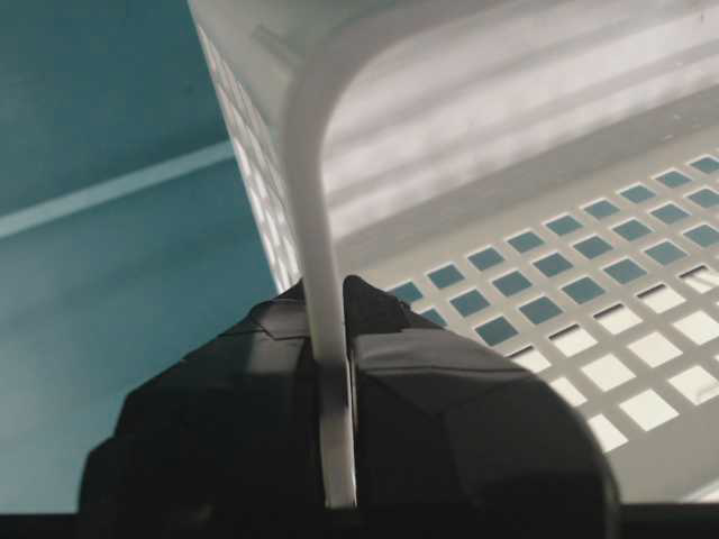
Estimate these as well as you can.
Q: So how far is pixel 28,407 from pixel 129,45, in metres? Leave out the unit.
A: 0.307
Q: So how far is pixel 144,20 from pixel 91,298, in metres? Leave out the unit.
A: 0.218
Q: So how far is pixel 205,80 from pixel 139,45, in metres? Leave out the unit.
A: 0.052
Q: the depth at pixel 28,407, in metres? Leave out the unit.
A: 0.583
